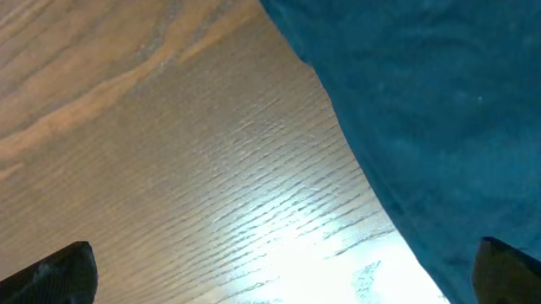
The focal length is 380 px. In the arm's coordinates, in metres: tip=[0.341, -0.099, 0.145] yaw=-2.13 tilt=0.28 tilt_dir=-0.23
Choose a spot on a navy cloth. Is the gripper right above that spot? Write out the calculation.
Navy cloth: pixel (471, 26)
Going straight down, the gripper lands at: (305, 146)
Offset right in the picture ≈ 0.095 m
Offset up in the picture ≈ 0.074 m
Picture right, in the arm's axes = (cos(yaw), sin(yaw)) = (cos(-2.13), sin(-2.13)) = (-0.531, -0.848)
Picture up, in the arm's axes = (-sin(yaw), cos(yaw)) = (0.848, -0.531)
Move = offset right × picture right + offset up × picture up = 0.095 × (-0.531, -0.848) + 0.074 × (0.848, -0.531) = (0.012, -0.120) m
Goal = tip + move = (0.341, -0.099) + (0.012, -0.120) = (0.353, -0.219) m
Length of the move = √(0.012² + (-0.120)²) = 0.121 m
Lined up (within 0.02 m)? 0.121 ≥ 0.02, so no
